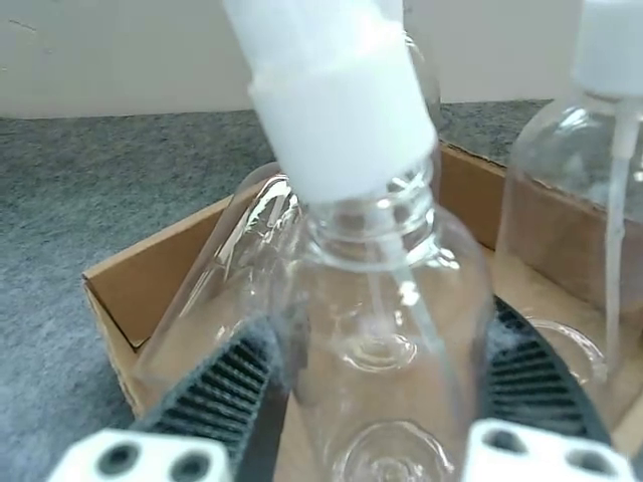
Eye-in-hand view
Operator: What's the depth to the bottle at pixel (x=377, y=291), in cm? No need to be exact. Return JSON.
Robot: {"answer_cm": 8}
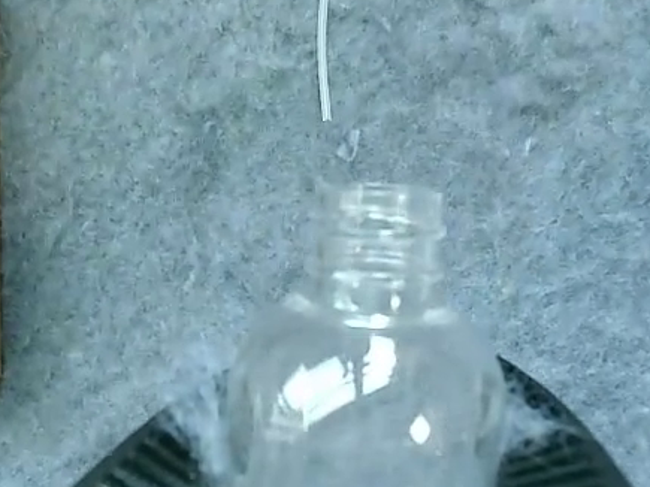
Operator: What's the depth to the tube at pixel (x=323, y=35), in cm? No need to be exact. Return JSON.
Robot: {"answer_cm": 25}
